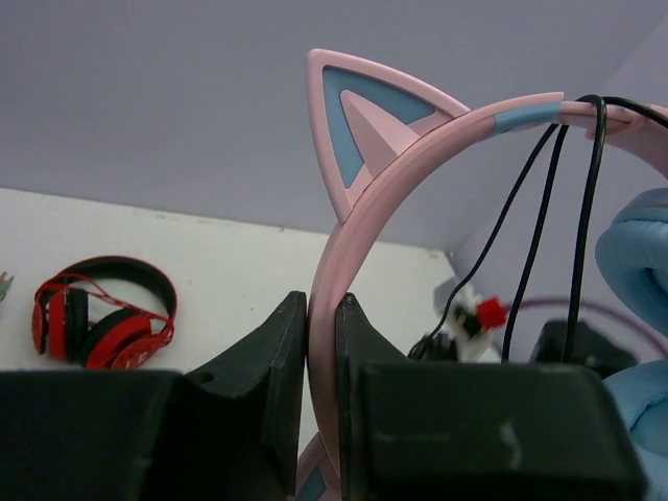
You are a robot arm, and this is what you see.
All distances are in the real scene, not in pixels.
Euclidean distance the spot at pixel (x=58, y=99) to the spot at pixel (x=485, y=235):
0.881 m
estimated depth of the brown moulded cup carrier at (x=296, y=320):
Not in frame
